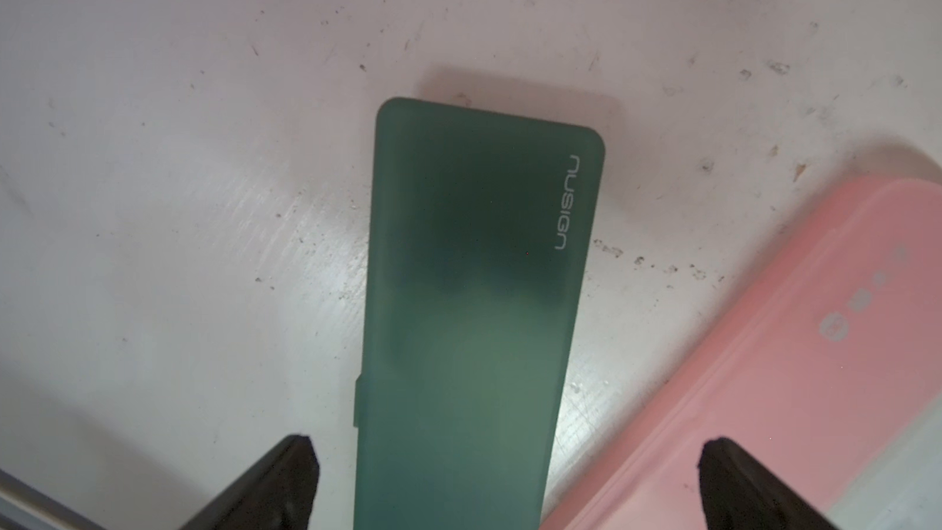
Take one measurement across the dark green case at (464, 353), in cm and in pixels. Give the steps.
True size ≈ 6.7 cm
Opposite edges: (364, 346), (567, 362)
Size in pixels = √((567 - 364)² + (362 - 346)²) = 204 px
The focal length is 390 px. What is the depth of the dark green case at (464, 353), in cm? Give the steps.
Depth = focal length × true size / size in pixels = 390 × 6.7 / 204 = 12.8 cm
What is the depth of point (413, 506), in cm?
14.4
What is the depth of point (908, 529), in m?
0.18
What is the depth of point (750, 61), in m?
0.13
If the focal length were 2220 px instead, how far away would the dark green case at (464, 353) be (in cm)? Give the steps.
Depth = focal length × true size / size in pixels = 2220 × 6.7 / 204 = 72.9 cm
